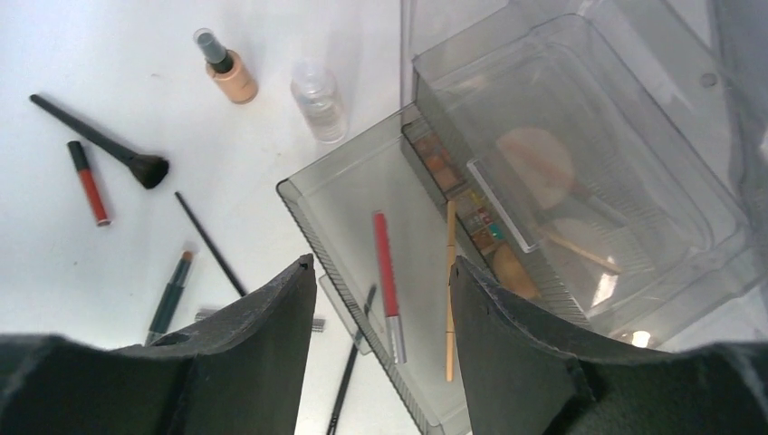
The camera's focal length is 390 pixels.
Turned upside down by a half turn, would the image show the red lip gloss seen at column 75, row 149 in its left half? no
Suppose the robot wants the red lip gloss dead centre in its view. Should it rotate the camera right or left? left
